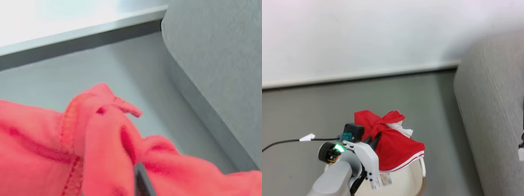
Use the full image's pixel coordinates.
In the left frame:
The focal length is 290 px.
Q: Checking: how far is point (124, 8) from point (89, 50) (centimeters)? No need to be exact. Say it as you would aloud.
A: eleven centimetres
Q: How distant is point (241, 1) from point (186, 106) (centimeters)? No need to be exact. Say it as you would aloud.
A: twenty-five centimetres
Q: Would you say point (37, 98) is behind point (89, 50), depth-wise, from the camera's view? (Y/N)
A: N
